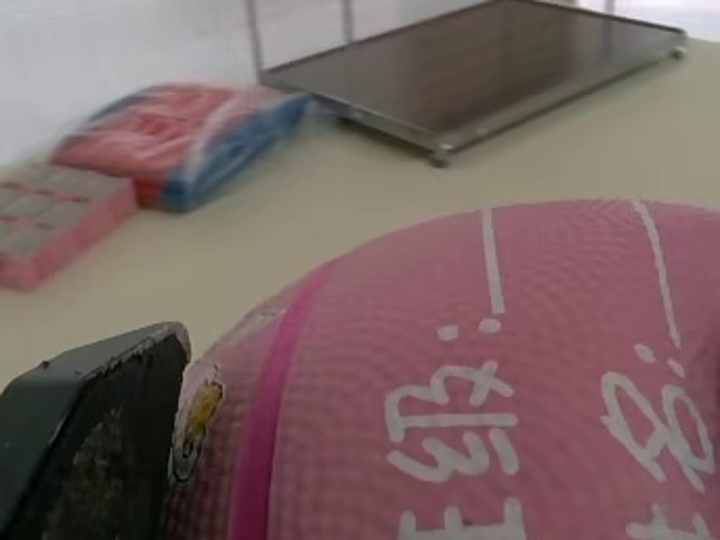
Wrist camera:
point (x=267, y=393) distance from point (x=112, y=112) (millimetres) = 479
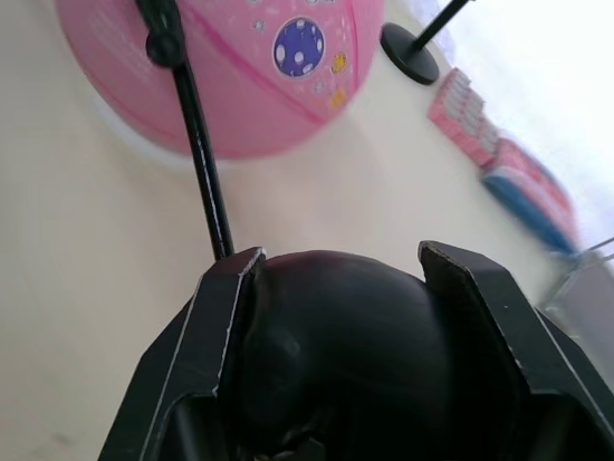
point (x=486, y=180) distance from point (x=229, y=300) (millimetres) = 486
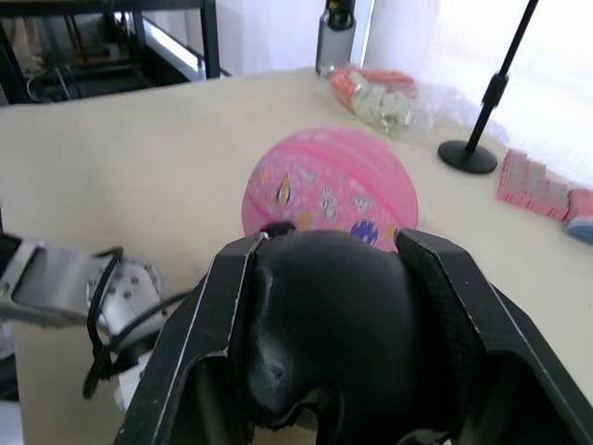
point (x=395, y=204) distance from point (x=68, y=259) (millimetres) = 268
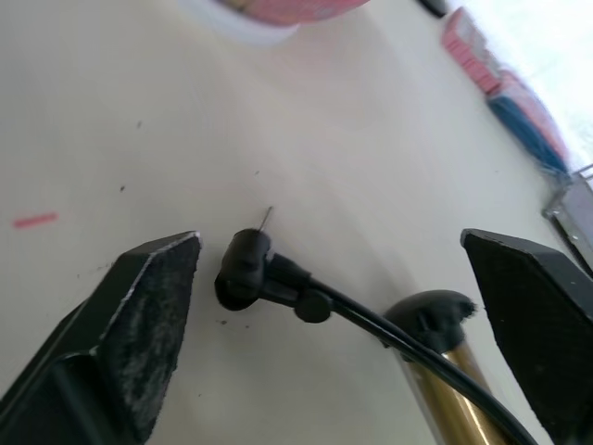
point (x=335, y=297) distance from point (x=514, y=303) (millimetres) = 62
